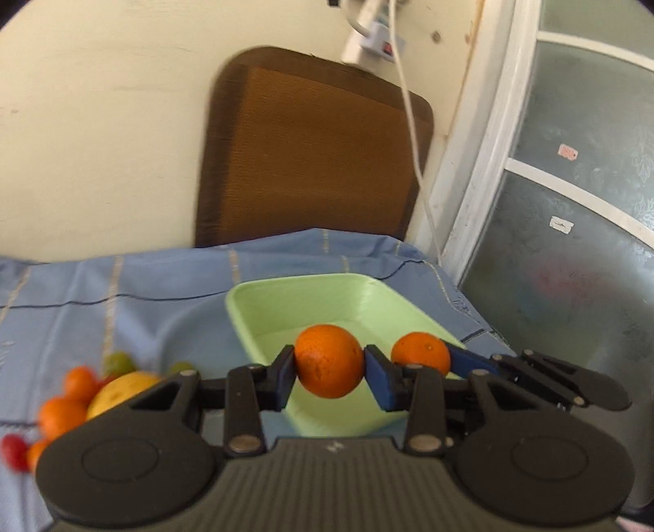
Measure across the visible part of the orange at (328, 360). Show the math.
Actual size ≈ 3.6 cm
Opposite edges: (326, 324), (332, 398)
Size in the image = √((332 - 326)² + (398 - 324)²) = 74 px
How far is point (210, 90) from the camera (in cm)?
28.2
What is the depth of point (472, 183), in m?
0.517
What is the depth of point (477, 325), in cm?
40.7
